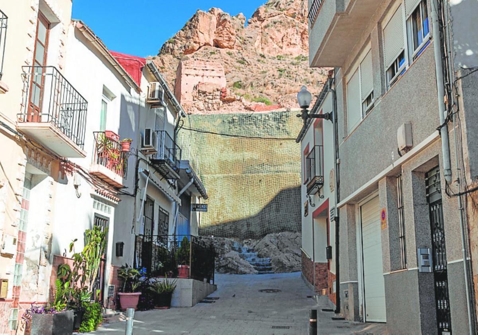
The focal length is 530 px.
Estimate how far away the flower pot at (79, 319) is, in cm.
978.9
